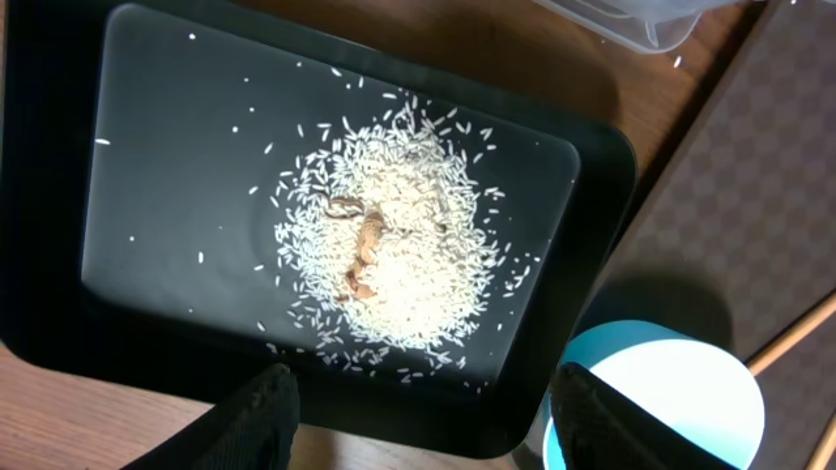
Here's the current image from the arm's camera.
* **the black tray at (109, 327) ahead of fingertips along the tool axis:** 11.9 cm
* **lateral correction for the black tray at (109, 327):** 17.6 cm left
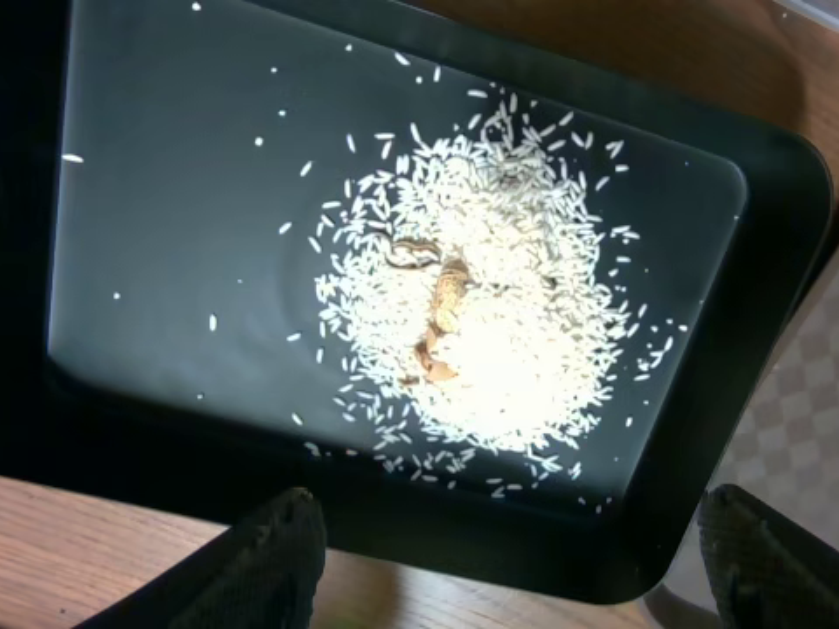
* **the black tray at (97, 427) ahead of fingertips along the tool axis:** 11.4 cm
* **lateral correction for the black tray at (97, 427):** 16.6 cm left
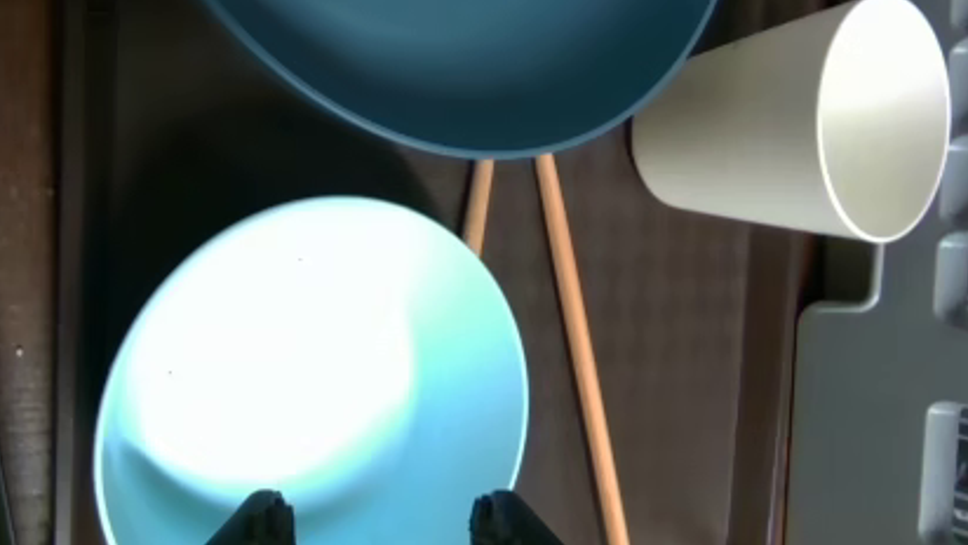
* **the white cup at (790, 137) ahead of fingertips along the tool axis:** 14.9 cm
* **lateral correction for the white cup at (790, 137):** 12.4 cm right
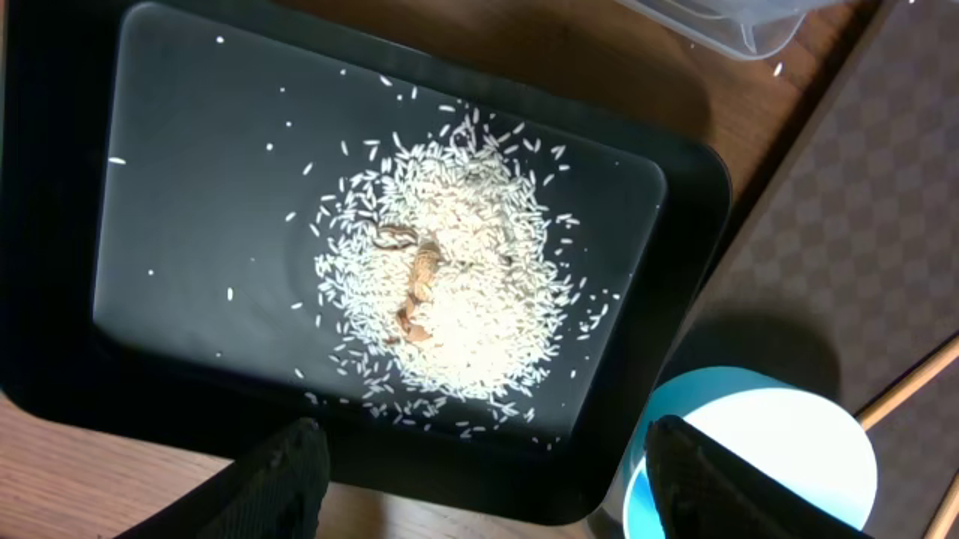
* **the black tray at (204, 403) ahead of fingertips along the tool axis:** 11.4 cm
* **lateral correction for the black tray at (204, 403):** 13.7 cm left
